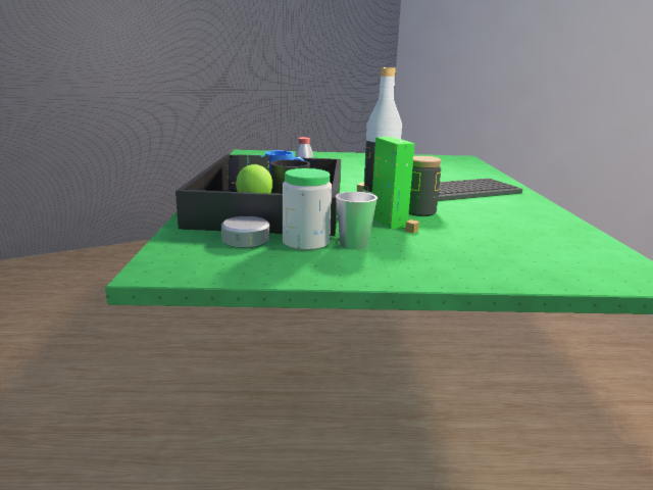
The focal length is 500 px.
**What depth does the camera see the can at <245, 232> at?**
33.9 in

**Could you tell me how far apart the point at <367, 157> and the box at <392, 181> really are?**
6.0 in

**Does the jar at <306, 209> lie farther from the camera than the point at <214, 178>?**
Nope

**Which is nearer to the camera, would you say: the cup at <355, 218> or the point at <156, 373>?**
The cup at <355, 218>

